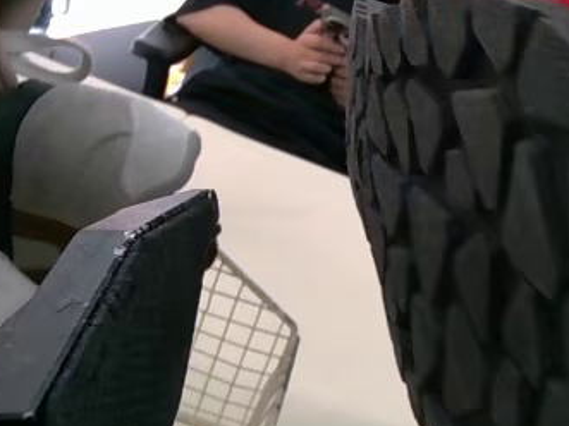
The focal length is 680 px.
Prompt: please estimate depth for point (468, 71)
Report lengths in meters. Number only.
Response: 0.075

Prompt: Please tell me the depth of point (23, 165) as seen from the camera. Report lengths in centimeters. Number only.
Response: 22.8

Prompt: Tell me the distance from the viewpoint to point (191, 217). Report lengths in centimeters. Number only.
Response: 9.2

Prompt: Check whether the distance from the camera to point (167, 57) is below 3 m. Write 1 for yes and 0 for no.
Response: 1

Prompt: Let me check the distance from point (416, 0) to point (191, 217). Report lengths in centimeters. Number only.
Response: 4.2

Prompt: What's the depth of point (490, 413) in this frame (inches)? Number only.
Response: 3.2

